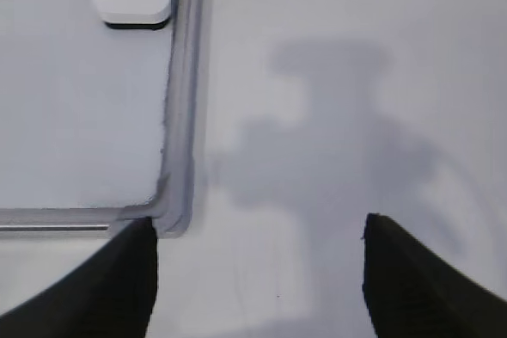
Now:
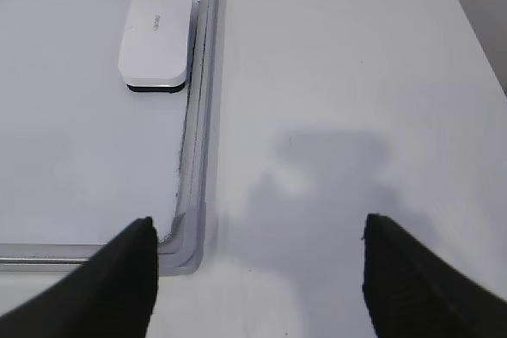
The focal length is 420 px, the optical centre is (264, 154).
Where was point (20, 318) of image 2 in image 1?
on the gripper
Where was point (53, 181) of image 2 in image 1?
[26, 136]
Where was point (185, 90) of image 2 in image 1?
[169, 27]
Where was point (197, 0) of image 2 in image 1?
out of view
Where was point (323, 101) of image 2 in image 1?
[325, 39]
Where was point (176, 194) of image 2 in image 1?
[161, 151]
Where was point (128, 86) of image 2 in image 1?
[105, 23]
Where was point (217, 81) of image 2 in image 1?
[206, 15]
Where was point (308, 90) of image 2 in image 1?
[308, 27]
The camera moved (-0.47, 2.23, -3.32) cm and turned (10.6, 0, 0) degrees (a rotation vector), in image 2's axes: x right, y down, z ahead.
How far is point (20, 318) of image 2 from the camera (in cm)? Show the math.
Same point in image 1: it moves with the camera, so can't triangulate
Depth by eye ≈ 7.2 cm
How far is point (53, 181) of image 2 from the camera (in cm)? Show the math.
Same point in image 1: (26, 136)
Lens distortion: small
Corrected for the turn = (26, 136) rotated by (-10.6, 0, 0) degrees = (24, 214)
Disparity in y = 214 − 181 = 33 px
Pixels from centre = 214 − 154 = 60 px
Depth = (focal length × move down − pixels from centre × move ahead) / disparity = (420 × 2.23 − 60 × (-3.32)) / 33 = (936.6 − (-199.2)) / 33 = 1135.8 / 33 = 34.4 cm
